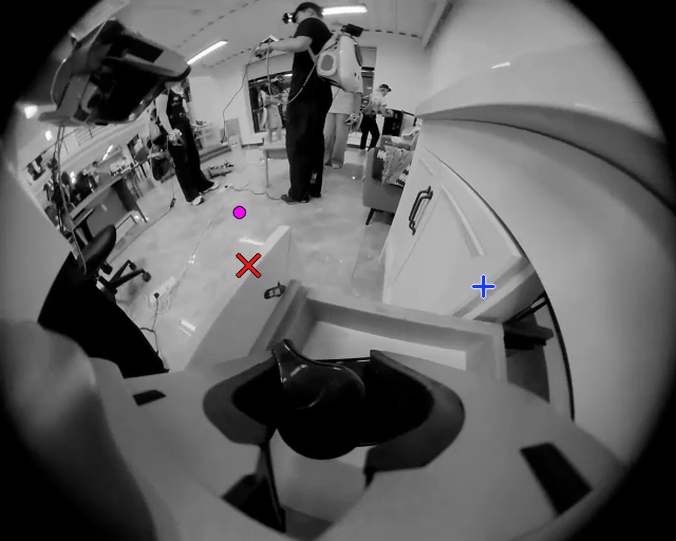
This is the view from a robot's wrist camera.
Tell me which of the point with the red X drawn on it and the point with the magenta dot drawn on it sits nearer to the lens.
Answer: The point with the red X drawn on it.
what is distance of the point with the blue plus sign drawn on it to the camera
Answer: Approximately 0.127 m.
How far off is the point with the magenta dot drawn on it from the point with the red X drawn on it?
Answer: Approximately 1.521 m.
